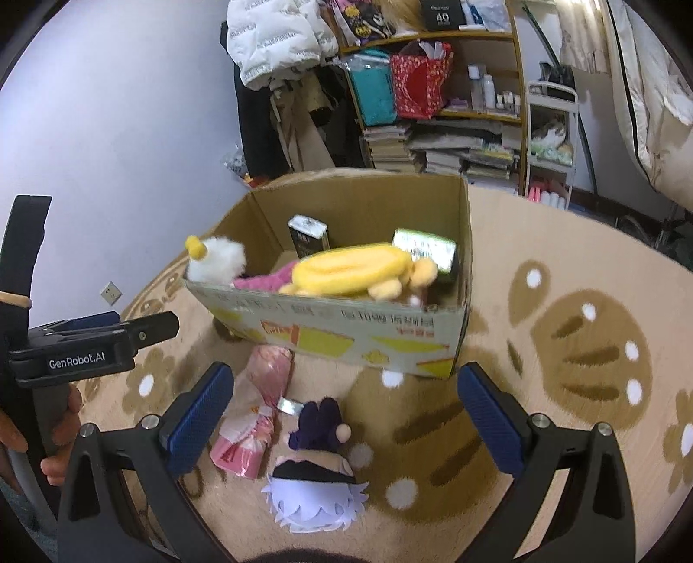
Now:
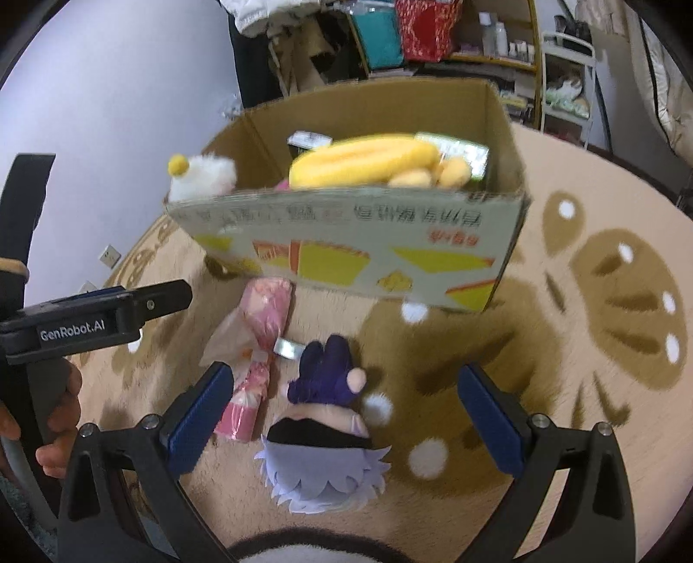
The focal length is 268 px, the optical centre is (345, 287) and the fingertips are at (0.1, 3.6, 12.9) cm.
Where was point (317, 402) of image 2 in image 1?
[313, 448]
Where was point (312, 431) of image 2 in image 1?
[308, 469]
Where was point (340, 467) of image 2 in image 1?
[330, 496]
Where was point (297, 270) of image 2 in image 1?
[296, 342]
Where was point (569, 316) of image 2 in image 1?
[526, 377]
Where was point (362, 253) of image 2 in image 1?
[348, 337]
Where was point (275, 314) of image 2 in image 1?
[278, 378]
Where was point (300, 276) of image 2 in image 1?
[299, 347]
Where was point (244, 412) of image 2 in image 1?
[253, 455]
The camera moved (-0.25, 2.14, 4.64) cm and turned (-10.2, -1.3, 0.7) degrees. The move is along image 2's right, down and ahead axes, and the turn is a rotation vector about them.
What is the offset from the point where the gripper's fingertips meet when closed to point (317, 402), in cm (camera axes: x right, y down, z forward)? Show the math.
In image 1: (313, 448)
Lens distortion: too large to triangulate
Depth ≈ 14.4 cm
Right of the camera ≈ -1.6 cm
Down from the camera ≈ 6.6 cm
From the fingertips = (right, down, depth) - fingertips = (-1.6, 6.6, 14.4) - (0.1, 3.6, 12.9) = (-1.7, 3.0, 1.5) cm
If I closed now, would that point be between the fingertips? no
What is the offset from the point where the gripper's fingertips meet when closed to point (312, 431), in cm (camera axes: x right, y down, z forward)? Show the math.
In image 1: (308, 469)
Lens distortion: too large to triangulate
Depth ≈ 12.5 cm
Right of the camera ≈ -1.7 cm
Down from the camera ≈ 7.5 cm
From the fingertips = (right, down, depth) - fingertips = (-1.7, 7.5, 12.5) - (0.1, 3.6, 12.9) = (-1.8, 3.9, -0.4) cm
If I closed now, would that point be between the fingertips? no
